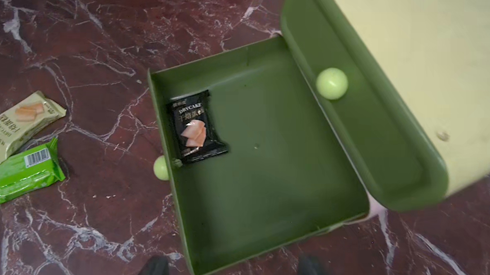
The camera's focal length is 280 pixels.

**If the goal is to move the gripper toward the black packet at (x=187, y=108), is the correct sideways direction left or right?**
left

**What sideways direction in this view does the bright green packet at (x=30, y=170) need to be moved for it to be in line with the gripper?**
right

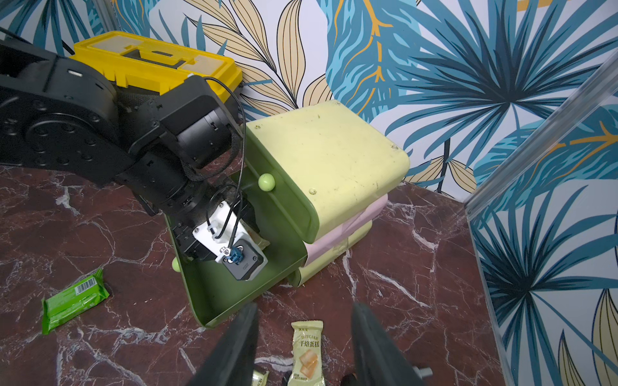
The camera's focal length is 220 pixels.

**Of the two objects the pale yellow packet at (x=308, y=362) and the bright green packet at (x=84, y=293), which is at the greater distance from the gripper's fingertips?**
bright green packet

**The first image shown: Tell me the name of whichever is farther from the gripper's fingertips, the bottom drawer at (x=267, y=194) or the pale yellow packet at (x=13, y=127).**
pale yellow packet

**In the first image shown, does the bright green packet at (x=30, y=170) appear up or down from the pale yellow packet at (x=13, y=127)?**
down

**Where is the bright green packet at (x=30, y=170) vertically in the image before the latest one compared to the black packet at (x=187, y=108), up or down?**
down

